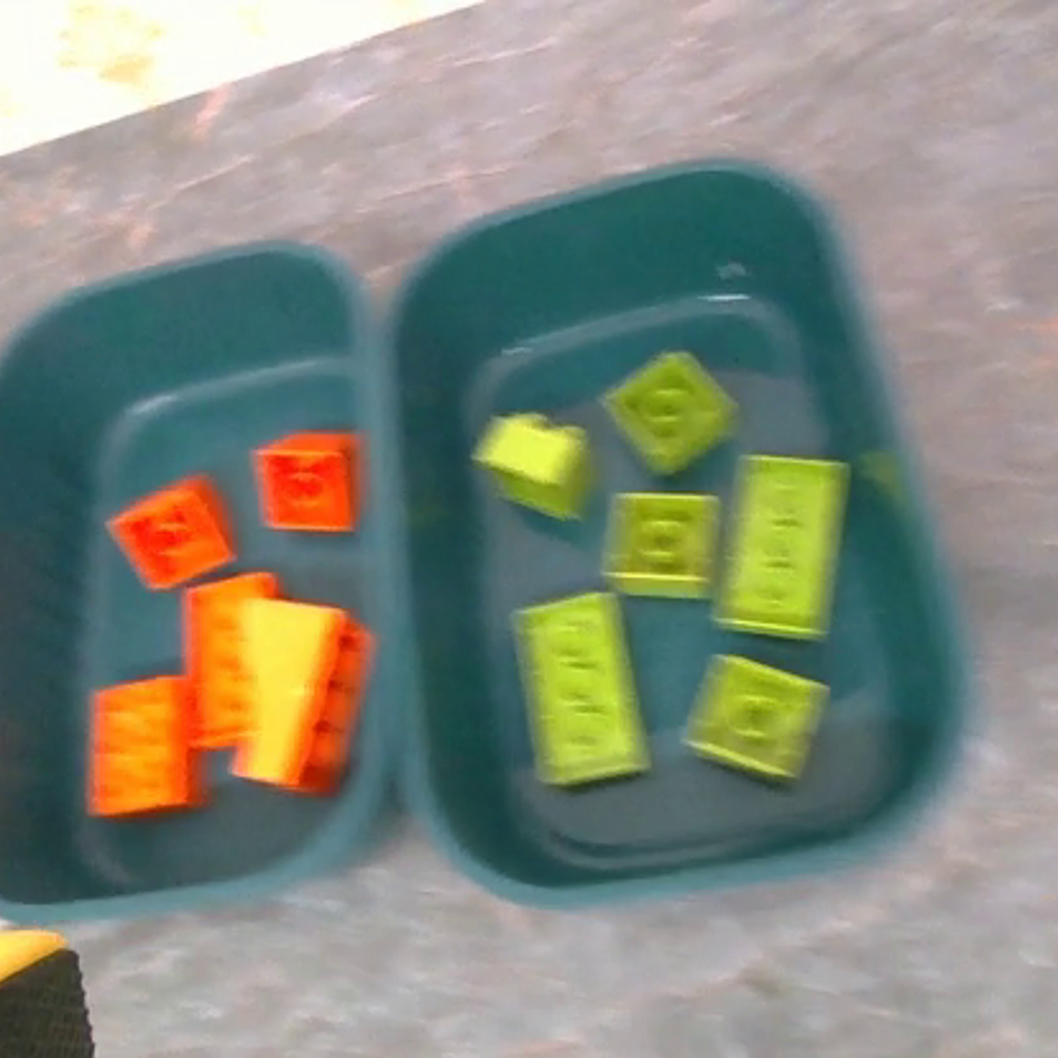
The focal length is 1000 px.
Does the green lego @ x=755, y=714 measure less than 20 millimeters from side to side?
No.

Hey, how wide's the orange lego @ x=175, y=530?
Approx. 42 millimeters.

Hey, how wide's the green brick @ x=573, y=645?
Approx. 37 millimeters.

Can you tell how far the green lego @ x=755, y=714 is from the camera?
Approx. 324 millimeters.

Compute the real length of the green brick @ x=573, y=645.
Approx. 64 millimeters.

